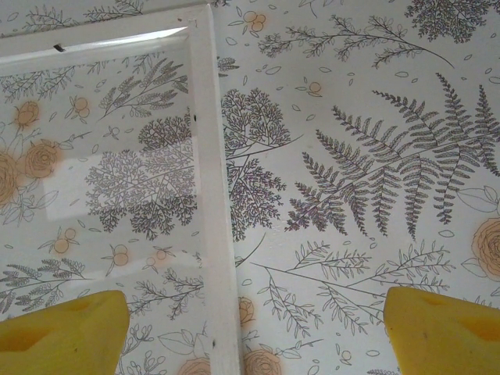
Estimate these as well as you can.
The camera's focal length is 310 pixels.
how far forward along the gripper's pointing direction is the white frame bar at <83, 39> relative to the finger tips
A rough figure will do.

Roughly 19 cm.

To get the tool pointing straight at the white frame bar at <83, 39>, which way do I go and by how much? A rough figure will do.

13 cm left, then 8 cm up.

